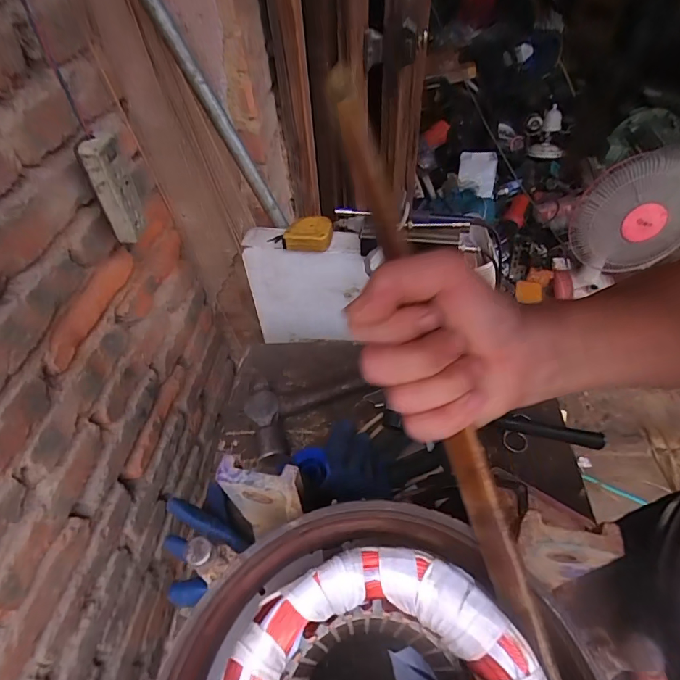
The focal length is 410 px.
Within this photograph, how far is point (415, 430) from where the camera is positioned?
0.719ft

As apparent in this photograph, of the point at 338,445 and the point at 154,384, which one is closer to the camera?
the point at 338,445

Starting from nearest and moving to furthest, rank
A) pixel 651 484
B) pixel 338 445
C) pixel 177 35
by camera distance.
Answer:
pixel 338 445
pixel 177 35
pixel 651 484

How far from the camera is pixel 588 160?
7.009 ft

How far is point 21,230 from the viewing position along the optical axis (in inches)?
17.57

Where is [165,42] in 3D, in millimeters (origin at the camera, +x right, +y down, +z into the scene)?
(-240, -410, 571)

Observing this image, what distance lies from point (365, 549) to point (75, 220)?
0.542 metres

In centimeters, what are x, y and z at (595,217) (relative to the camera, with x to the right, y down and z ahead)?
(83.3, -39.8, 135.1)

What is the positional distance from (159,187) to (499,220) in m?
1.506

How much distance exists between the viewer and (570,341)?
23.2 cm

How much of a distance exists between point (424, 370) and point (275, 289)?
0.546 m

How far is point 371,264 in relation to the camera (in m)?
0.585

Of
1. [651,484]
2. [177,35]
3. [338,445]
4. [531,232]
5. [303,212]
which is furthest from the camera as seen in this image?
[531,232]

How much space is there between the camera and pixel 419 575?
0.226 metres

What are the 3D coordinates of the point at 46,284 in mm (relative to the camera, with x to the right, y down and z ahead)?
(-351, -66, 496)

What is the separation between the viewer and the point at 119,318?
64.8cm

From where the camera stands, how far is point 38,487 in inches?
19.89

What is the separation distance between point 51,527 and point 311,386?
14.57 inches

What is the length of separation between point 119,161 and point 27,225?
0.443 feet

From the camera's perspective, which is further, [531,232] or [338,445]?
[531,232]

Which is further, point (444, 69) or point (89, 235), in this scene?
point (444, 69)

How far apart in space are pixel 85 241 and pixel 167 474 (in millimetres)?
458

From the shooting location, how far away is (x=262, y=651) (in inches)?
8.29
